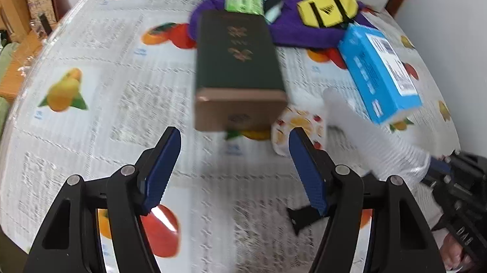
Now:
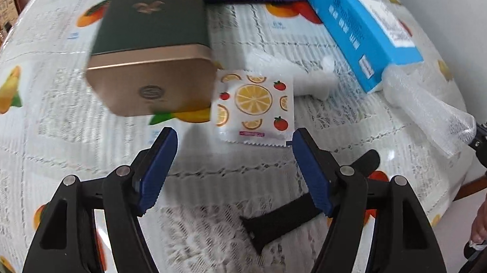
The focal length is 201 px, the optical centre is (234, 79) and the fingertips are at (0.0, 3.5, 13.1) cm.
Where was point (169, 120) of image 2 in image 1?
[238, 137]
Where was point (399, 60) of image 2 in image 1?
[403, 105]
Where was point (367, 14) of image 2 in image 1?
[384, 67]
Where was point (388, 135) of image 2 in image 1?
[388, 161]
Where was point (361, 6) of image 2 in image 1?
[380, 61]
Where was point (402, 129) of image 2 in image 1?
[399, 158]
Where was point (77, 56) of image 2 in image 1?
[148, 73]
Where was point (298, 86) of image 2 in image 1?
[329, 119]
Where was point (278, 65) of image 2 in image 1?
[315, 103]
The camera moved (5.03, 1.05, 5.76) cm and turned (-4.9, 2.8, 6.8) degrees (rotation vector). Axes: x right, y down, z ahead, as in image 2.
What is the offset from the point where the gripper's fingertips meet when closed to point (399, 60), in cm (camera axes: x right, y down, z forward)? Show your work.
In image 1: (403, 105)
Lens distortion: too large to triangulate
Depth ≈ 14.1 cm
Right of the camera ≈ 15.5 cm
Down from the camera ≈ -1.8 cm
From the fingertips = (right, down, depth) − fingertips = (15.5, -1.8, 14.1) − (0.0, 3.5, 13.1) = (15.5, -5.3, 1.0) cm
If I closed now, would that point be between the fingertips? no
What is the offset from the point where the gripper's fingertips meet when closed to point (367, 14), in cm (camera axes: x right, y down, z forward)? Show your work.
In image 1: (384, 67)
Lens distortion: too large to triangulate
Depth ≈ 16.9 cm
Right of the camera ≈ 13.9 cm
Down from the camera ≈ -6.8 cm
From the fingertips = (right, down, depth) − fingertips = (13.9, -6.8, 16.9) − (0.0, 3.5, 13.1) = (13.9, -10.3, 3.8) cm
If I closed now, would that point be between the fingertips? no
